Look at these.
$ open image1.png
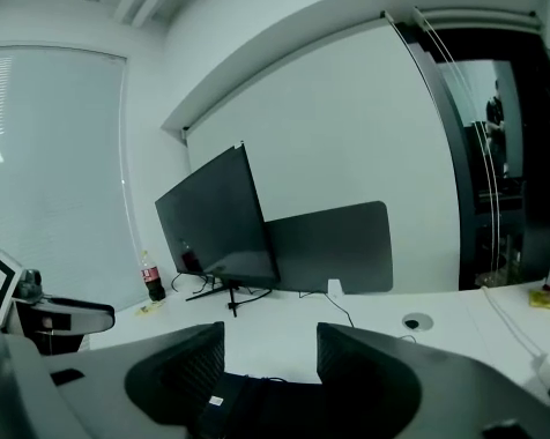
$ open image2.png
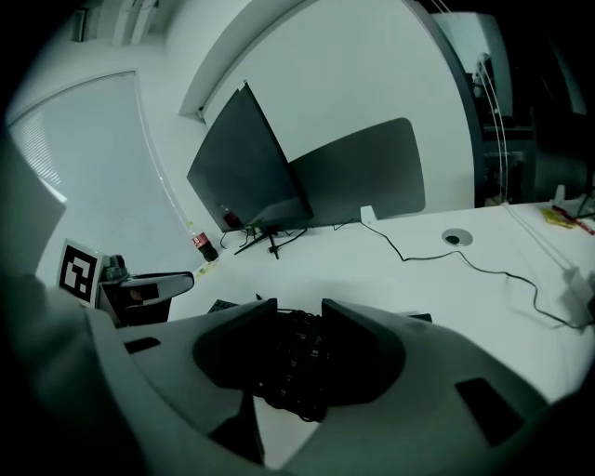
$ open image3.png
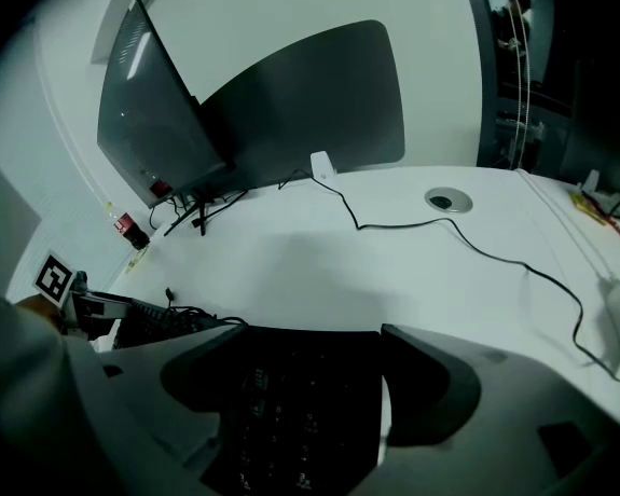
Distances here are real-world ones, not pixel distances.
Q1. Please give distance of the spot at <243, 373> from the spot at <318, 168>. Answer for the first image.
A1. approx. 679 mm

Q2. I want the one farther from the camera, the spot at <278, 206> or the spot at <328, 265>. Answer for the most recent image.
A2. the spot at <278, 206>

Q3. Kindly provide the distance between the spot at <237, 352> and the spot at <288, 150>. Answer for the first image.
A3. approx. 727 mm

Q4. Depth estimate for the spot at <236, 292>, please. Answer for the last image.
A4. approx. 188 mm

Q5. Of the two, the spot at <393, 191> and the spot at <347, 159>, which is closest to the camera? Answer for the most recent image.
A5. the spot at <393, 191>

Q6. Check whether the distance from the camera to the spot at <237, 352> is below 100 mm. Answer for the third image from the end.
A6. no

